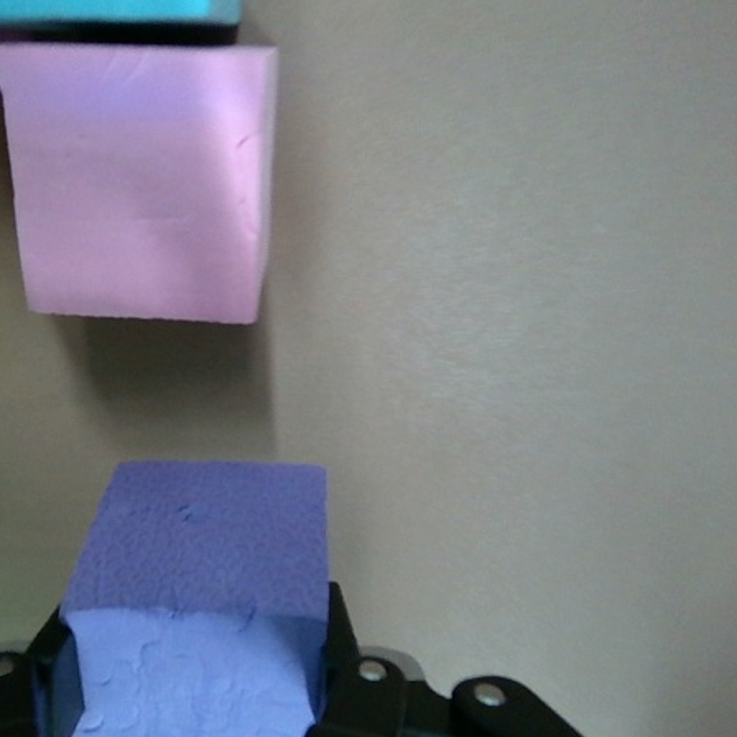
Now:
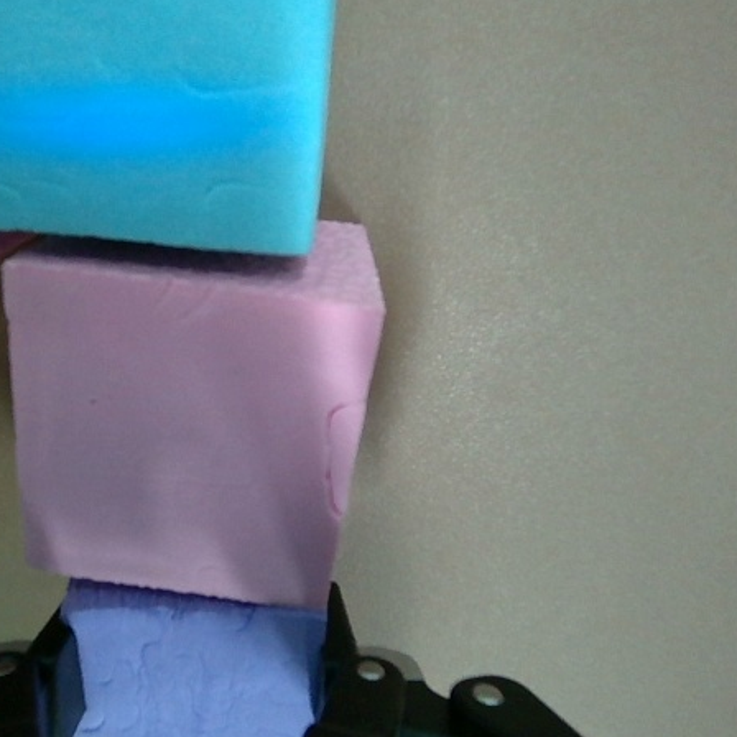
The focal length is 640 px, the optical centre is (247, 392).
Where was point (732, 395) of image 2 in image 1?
[586, 168]
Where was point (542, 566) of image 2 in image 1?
[456, 341]
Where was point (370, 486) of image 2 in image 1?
[308, 280]
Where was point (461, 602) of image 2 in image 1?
[395, 382]
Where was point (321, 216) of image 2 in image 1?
[242, 42]
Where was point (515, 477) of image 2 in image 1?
[424, 260]
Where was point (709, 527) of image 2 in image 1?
[585, 290]
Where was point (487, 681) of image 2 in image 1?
on the gripper
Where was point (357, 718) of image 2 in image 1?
on the gripper
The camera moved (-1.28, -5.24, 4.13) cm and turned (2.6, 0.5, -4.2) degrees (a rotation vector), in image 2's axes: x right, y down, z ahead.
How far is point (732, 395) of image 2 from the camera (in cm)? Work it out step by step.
In image 1: (586, 168)
Lens distortion: small
Without the rotation = (586, 168) rotated by (-2.6, -0.5, 4.2) degrees = (588, 226)
Disparity in y = 226 - 395 = -169 px
Pixels from centre = 226 - 392 = -166 px
Depth = (focal length * move down - pixels from centre * move ahead) / disparity = (640 * (-5.24) - (-166) * 4.13) / (-169) = (-3353.6 - (-685.58)) / (-169) = -2668.02 / (-169) = 15.8 cm
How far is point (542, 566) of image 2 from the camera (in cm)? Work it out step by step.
In image 1: (456, 341)
Lens distortion: small
Without the rotation = (456, 341) rotated by (-2.6, -0.5, 4.2) degrees = (452, 385)
Disparity in y = 385 - 566 = -181 px
Pixels from centre = 385 - 392 = -7 px
Depth = (focal length * move down - pixels from centre * move ahead) / disparity = (640 * (-5.24) - (-7) * 4.13) / (-181) = (-3353.6 - (-28.91)) / (-181) = -3324.69 / (-181) = 18.4 cm
